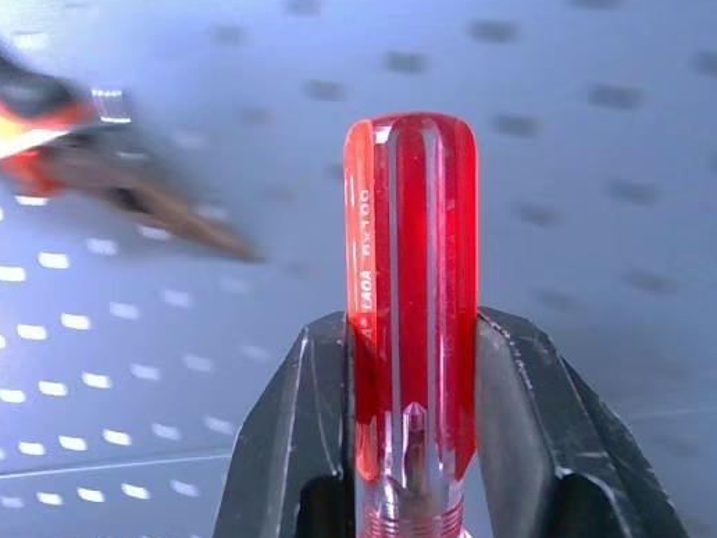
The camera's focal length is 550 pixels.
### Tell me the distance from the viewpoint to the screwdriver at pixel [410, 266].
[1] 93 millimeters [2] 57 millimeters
1

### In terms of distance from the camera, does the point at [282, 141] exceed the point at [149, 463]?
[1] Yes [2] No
2

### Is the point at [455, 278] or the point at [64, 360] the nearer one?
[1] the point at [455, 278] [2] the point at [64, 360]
1

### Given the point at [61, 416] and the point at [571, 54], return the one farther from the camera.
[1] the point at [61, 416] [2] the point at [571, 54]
1

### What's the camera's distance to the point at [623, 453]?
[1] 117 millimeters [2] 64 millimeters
2

